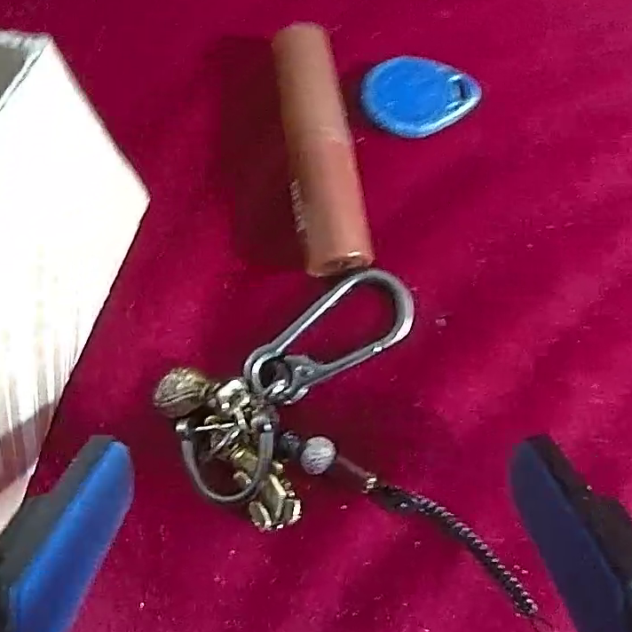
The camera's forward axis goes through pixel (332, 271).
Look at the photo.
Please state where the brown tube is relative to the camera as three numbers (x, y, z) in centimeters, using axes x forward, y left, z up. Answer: (13.2, 0.0, 2.4)
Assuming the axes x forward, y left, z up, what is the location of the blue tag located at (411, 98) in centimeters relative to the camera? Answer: (14.8, -2.4, 5.5)
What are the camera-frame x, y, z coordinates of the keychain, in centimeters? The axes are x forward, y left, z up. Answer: (12.4, 2.4, -3.1)
